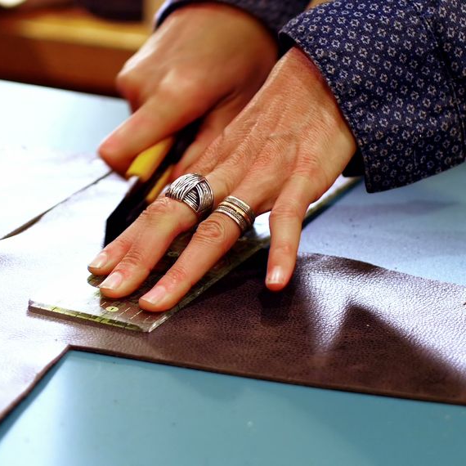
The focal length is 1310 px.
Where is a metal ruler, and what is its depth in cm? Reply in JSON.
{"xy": [127, 309], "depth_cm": 78.6}
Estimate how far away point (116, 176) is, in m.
1.009
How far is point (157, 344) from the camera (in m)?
0.755
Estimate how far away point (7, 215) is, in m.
0.919
